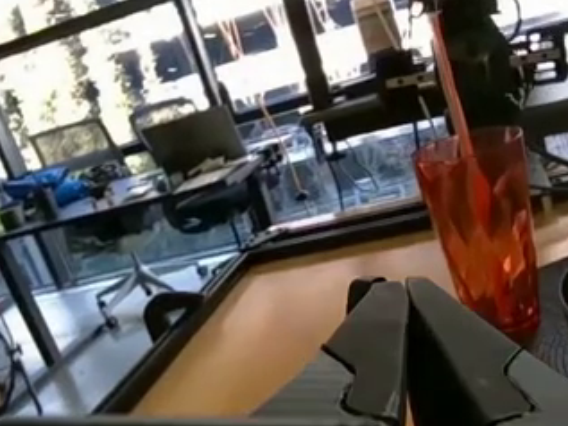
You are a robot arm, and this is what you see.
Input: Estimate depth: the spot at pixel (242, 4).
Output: 333.1 cm
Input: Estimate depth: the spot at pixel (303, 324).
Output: 61.2 cm
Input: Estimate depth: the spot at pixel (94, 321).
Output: 331.0 cm
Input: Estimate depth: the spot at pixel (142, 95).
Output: 360.3 cm
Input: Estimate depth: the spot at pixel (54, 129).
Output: 370.8 cm
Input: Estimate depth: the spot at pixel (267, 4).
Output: 329.8 cm
